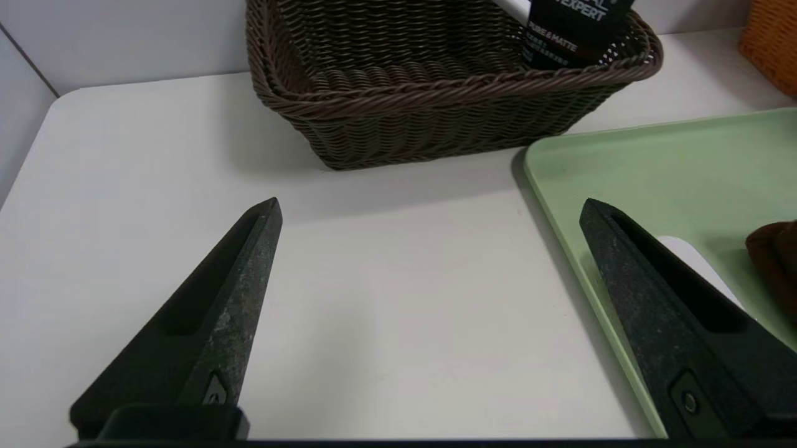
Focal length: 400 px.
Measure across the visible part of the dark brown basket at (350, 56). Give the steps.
Physical size: about 25.8 cm
Edge pixels: (254, 84), (626, 84)
Apparent size = 626 - 254 = 372 px
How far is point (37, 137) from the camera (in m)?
0.366
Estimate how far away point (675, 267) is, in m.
0.087
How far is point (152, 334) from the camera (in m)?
0.072
